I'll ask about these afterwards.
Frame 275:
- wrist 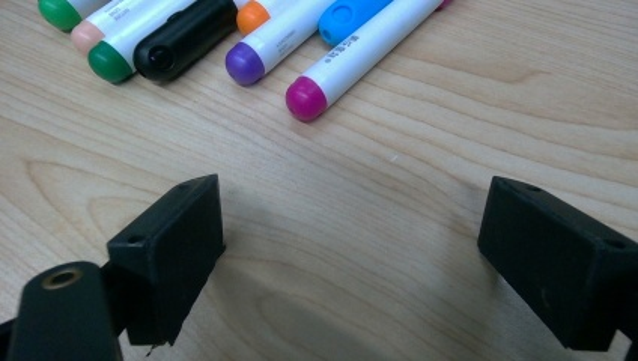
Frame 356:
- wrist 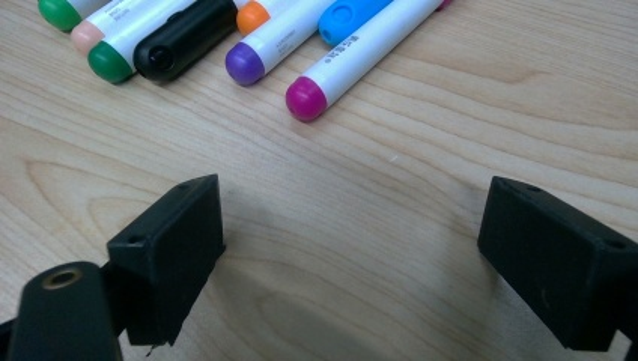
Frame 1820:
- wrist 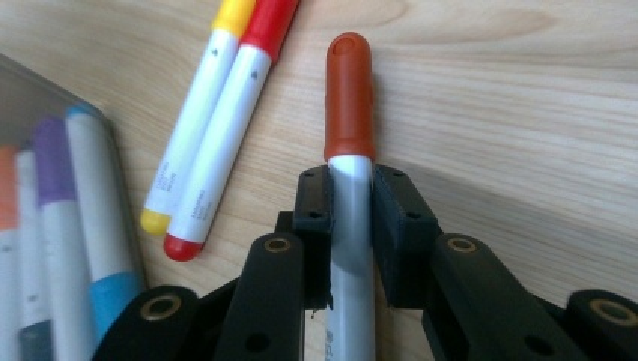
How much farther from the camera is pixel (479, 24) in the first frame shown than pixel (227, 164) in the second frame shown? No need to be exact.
3 cm
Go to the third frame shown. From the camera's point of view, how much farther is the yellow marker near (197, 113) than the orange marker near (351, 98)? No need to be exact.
Roughly 4 cm
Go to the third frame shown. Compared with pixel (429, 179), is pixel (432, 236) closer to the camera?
Yes
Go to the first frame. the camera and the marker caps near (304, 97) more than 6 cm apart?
Yes
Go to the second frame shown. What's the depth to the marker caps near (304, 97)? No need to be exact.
Roughly 11 cm
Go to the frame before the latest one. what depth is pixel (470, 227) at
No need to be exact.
Roughly 10 cm
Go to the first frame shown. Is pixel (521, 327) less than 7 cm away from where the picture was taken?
No
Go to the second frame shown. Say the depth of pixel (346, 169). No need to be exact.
Roughly 11 cm
